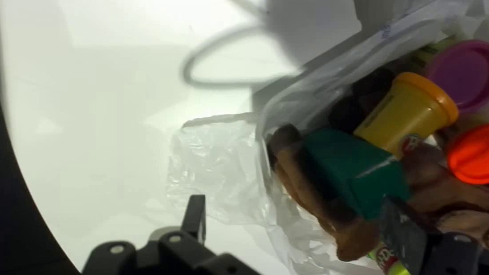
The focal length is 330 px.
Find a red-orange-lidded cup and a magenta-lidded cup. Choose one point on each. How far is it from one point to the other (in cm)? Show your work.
Red-orange-lidded cup: at (482, 153), depth ≈ 25.0 cm
Magenta-lidded cup: at (464, 75), depth ≈ 22.6 cm
Gap across the image ≈ 6.1 cm
Depth gap = 25.0 − 22.6 = 2.4 cm
Straight-line distance = √(gap across the image² + depth gap²) = √(6.1² + 2.4²) = 6.6 cm
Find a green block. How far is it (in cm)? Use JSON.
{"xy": [346, 169], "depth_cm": 22.6}
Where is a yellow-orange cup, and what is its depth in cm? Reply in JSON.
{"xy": [408, 111], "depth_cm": 22.9}
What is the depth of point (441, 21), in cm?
23.5
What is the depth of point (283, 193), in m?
0.272
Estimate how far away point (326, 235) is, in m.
0.284
